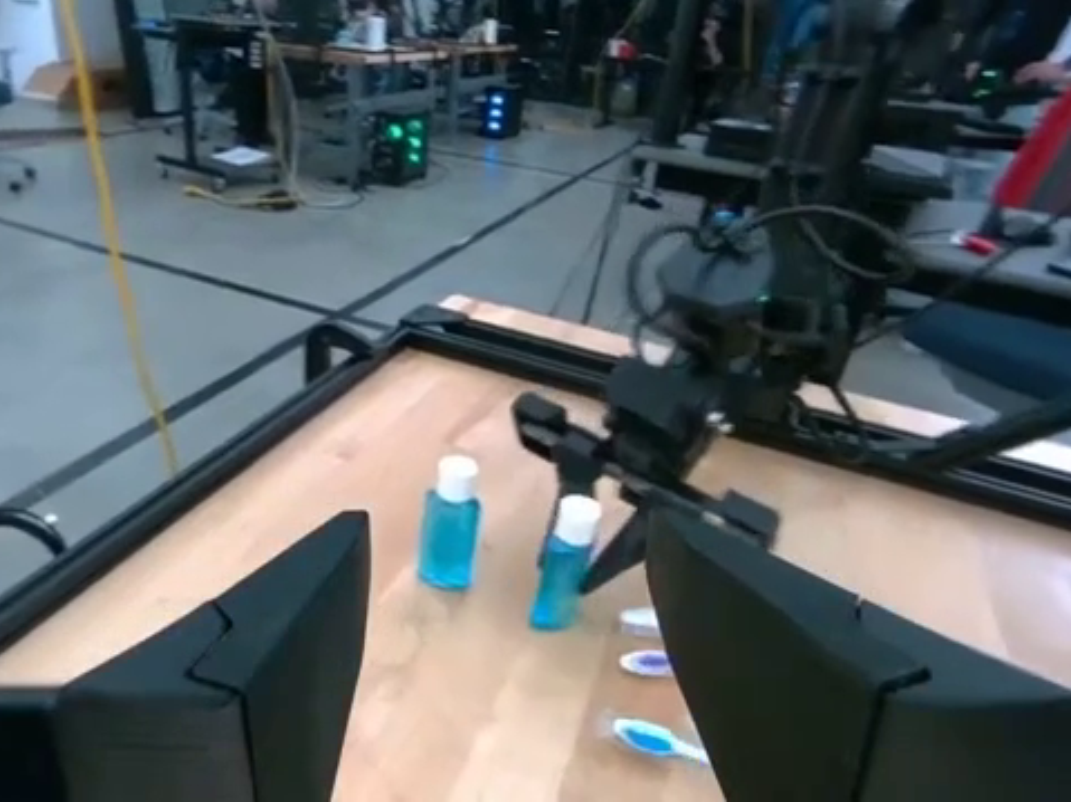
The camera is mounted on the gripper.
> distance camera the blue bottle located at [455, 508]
0.440 m
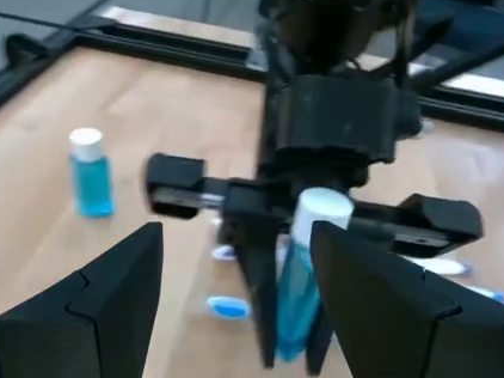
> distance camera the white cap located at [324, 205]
0.165 m
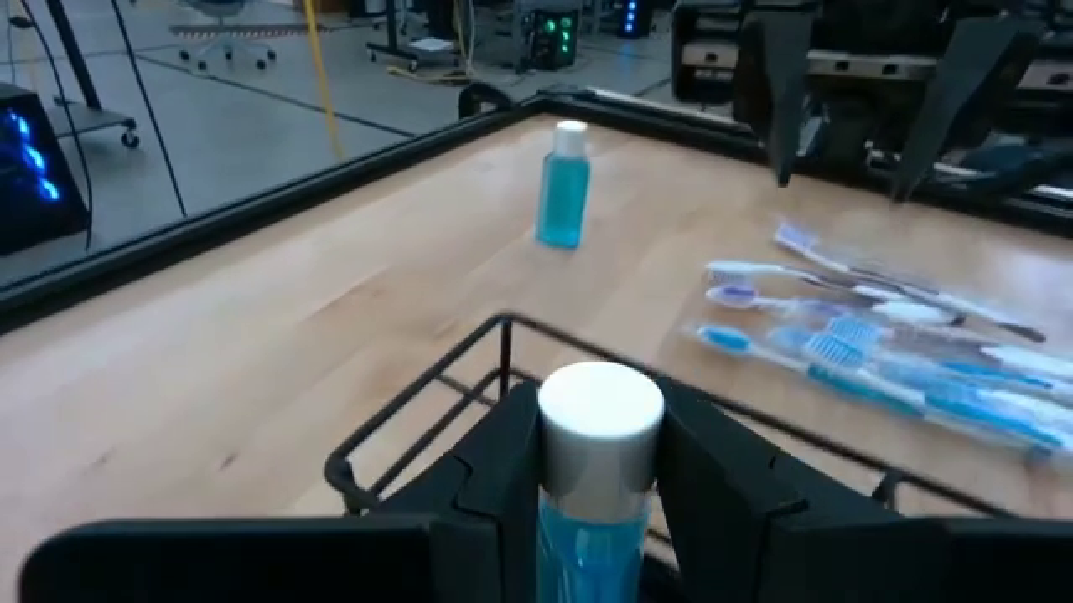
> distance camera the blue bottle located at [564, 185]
0.391 m
